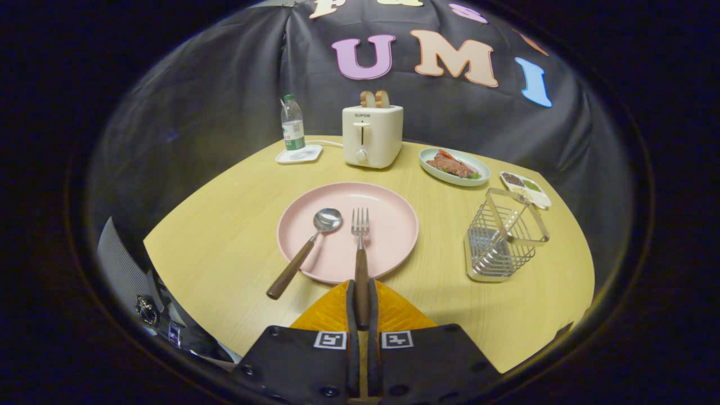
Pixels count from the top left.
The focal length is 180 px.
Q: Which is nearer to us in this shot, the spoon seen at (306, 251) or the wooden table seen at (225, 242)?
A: The spoon.
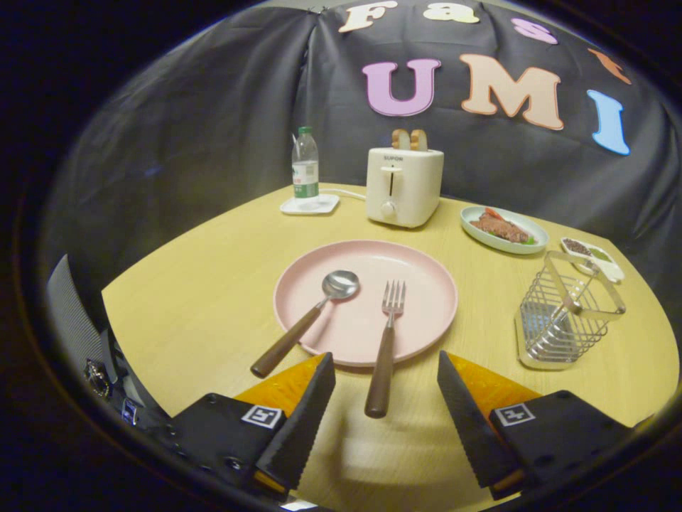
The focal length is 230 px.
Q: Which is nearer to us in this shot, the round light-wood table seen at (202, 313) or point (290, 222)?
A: The round light-wood table seen at (202, 313).
